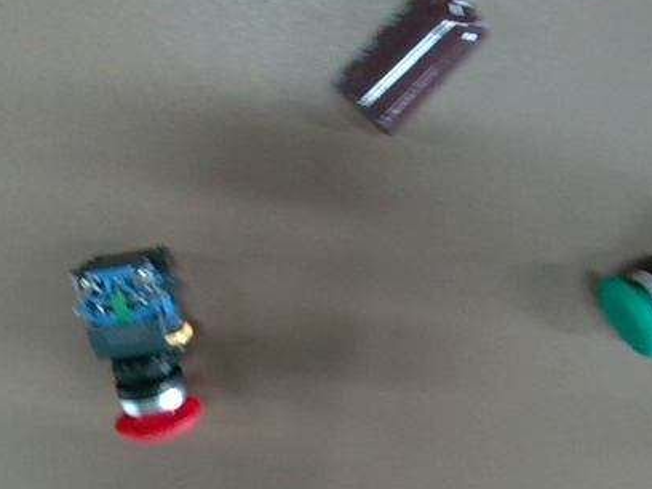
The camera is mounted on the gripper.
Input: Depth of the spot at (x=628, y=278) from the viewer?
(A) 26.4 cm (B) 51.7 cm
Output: A
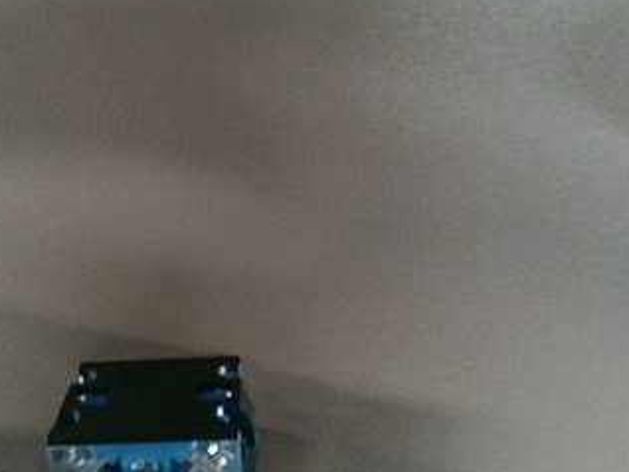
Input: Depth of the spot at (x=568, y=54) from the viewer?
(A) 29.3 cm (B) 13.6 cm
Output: B
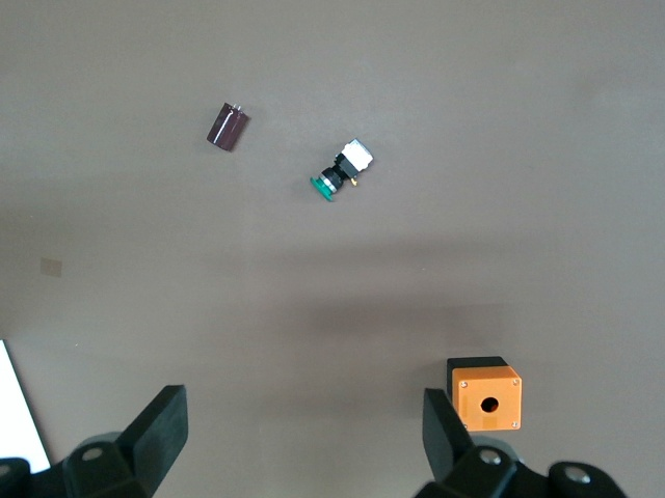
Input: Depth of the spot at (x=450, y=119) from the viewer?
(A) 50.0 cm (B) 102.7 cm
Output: A
